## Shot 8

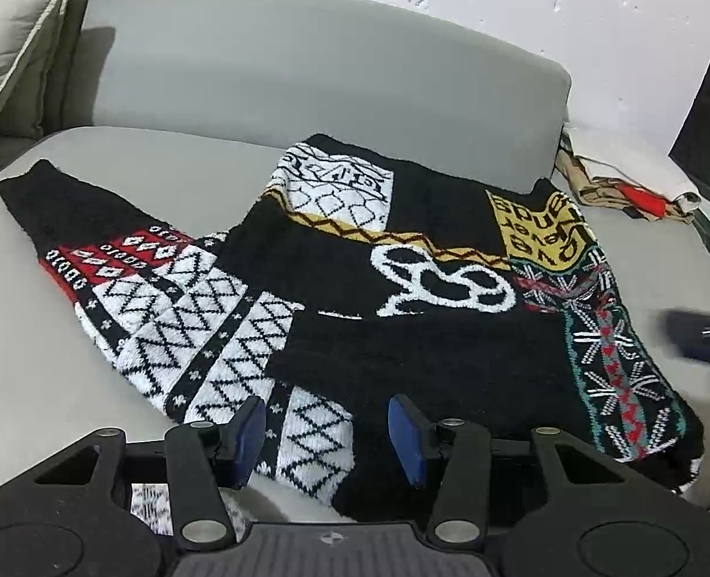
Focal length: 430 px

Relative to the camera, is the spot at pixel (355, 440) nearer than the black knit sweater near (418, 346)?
Yes
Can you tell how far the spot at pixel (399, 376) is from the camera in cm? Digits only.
28.8
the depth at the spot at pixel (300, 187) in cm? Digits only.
46.9
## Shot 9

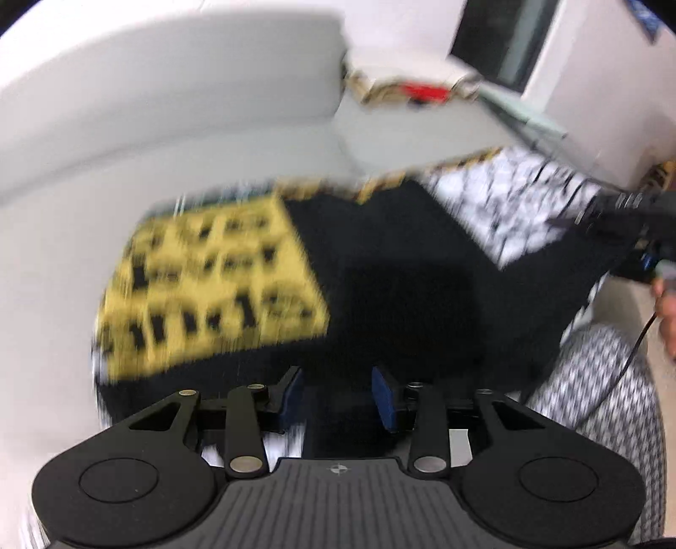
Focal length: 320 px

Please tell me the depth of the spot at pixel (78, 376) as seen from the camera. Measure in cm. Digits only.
20.4
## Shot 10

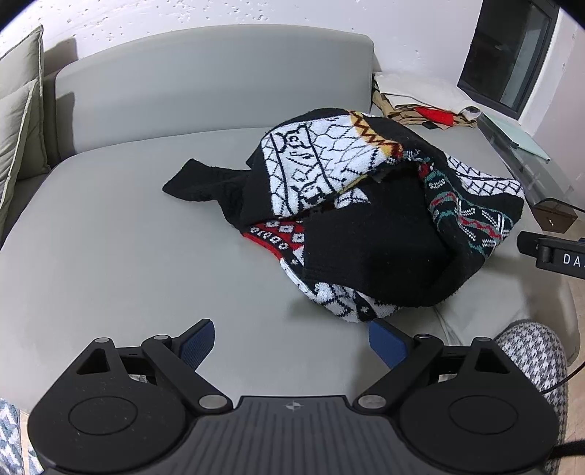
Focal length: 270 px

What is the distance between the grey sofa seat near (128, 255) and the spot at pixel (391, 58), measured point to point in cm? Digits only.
78.9
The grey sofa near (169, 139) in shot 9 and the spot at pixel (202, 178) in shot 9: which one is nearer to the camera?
spot at pixel (202, 178) in shot 9
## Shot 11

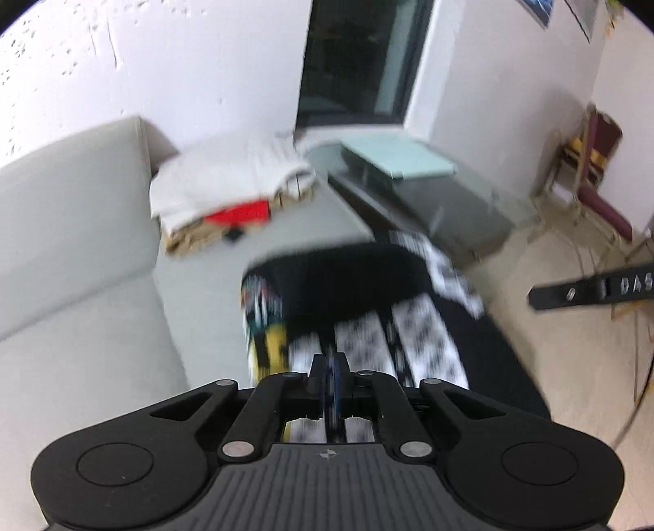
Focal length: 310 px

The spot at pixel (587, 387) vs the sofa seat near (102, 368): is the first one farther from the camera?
Yes
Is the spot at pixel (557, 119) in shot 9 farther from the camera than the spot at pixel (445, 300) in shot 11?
Yes
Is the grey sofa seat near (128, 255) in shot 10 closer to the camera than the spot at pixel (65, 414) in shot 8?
No
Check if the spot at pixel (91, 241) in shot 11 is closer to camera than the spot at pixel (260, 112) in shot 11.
Yes
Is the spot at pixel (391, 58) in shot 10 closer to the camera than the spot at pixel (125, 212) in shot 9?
No
